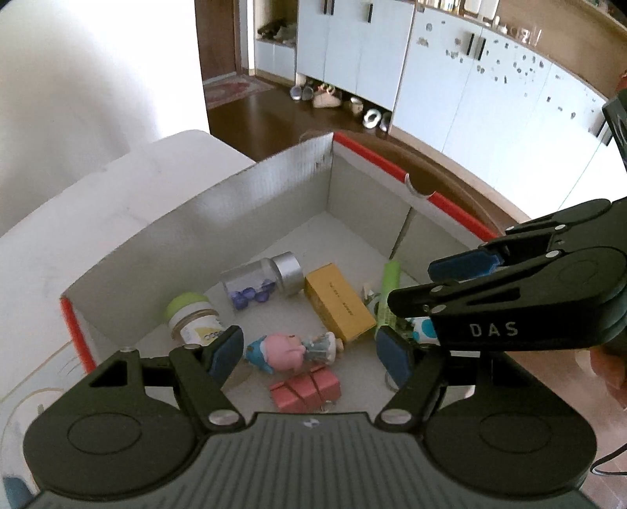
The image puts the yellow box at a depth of 24.7 cm.
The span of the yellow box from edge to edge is 3.9 cm.
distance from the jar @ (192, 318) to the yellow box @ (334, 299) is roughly 11.7 cm
